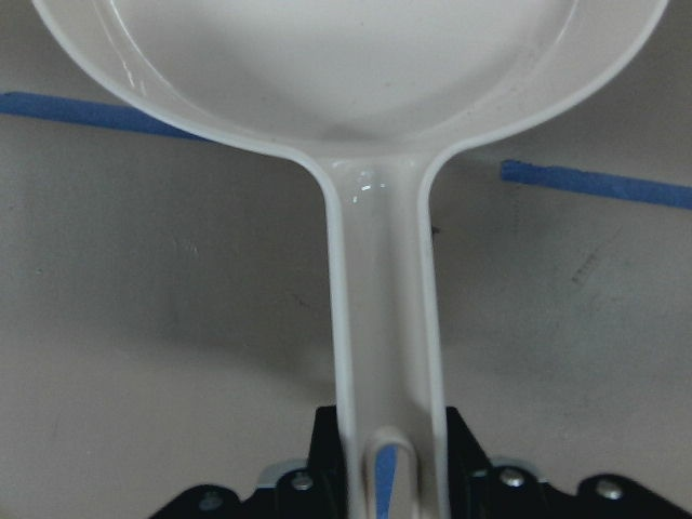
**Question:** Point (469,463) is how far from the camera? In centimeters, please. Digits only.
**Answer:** 12.3

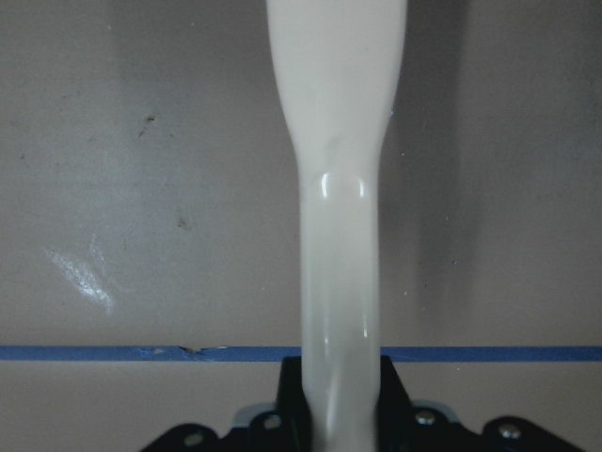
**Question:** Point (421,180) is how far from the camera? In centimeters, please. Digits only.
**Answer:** 21.3

